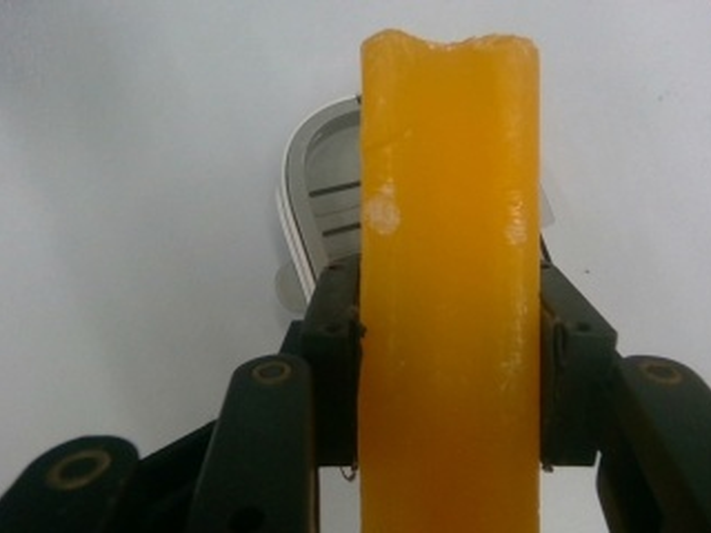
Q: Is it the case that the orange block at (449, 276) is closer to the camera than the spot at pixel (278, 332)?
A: Yep
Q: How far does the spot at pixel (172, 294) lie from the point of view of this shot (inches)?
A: 8.9in
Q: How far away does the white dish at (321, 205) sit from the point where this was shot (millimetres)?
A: 182mm
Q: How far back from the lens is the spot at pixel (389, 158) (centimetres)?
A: 8.2cm
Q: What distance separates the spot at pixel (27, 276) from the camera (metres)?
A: 0.228m
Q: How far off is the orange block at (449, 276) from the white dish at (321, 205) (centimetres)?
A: 10.9cm
